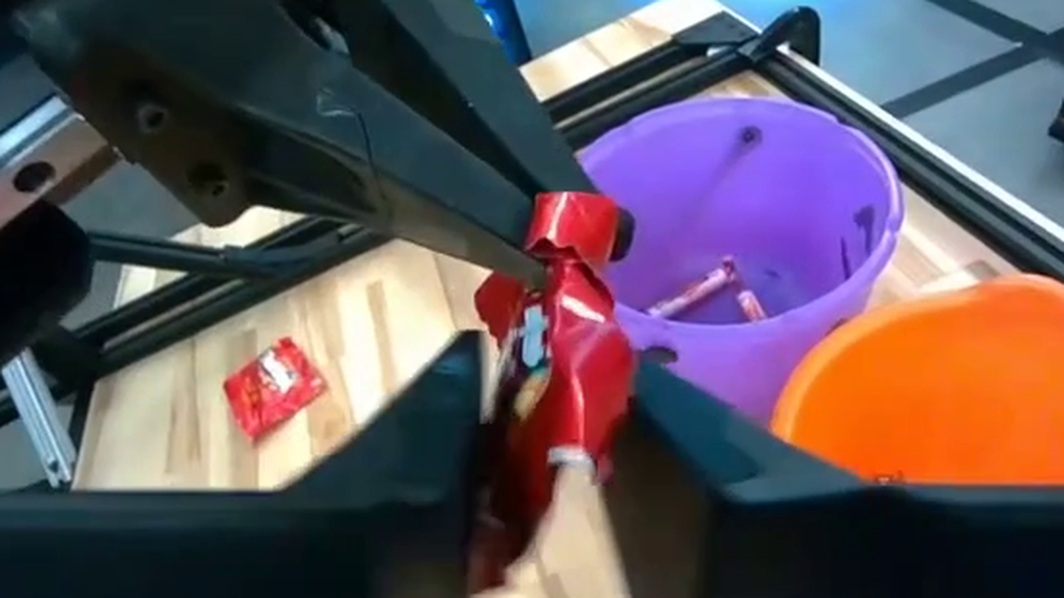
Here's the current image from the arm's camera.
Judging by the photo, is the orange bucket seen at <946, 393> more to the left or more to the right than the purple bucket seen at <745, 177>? right
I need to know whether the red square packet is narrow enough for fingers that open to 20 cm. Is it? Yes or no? yes
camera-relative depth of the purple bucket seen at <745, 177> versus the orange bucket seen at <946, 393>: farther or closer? farther
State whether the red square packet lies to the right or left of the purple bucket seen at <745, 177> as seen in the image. left
